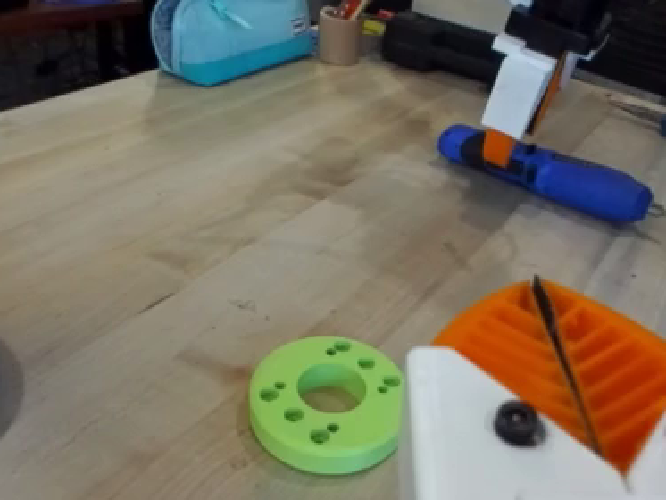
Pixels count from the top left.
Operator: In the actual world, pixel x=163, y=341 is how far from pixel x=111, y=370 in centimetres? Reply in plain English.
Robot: Approximately 3.3 centimetres.
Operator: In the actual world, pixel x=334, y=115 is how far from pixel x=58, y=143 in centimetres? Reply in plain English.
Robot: Approximately 26.3 centimetres.
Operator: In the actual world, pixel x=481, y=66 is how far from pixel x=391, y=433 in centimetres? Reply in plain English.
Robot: Approximately 58.3 centimetres.
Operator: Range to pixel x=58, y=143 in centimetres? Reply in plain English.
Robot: Roughly 56.9 centimetres.
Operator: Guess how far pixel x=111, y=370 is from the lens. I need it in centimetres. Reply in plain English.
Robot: It's 36.8 centimetres away.
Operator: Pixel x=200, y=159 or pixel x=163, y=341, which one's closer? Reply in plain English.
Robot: Pixel x=163, y=341, by the look of it.
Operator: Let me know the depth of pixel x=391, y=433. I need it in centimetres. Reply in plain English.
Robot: Approximately 33.0 centimetres.
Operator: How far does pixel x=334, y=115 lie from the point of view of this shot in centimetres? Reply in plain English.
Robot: That's 67.9 centimetres.
